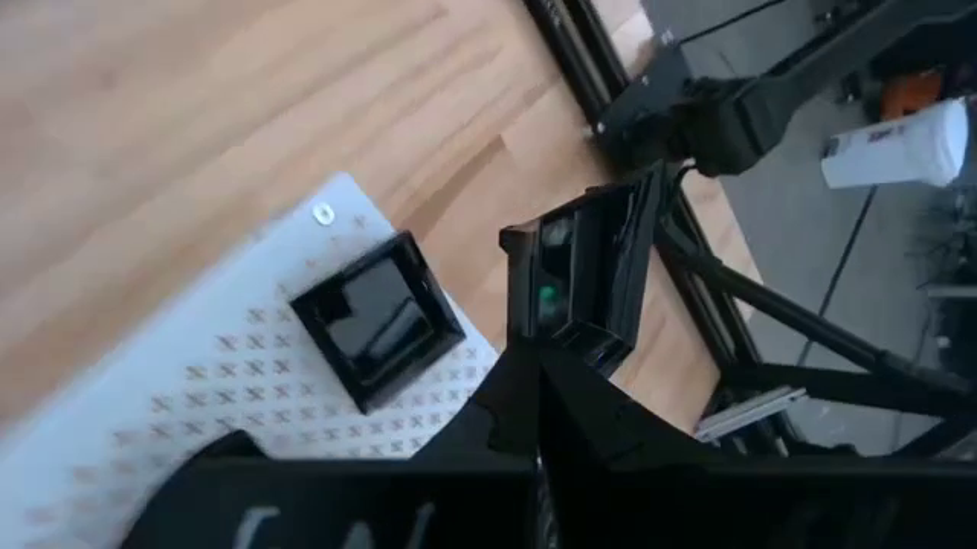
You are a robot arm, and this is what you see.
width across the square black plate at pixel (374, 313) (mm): 61
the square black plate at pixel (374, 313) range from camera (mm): 228
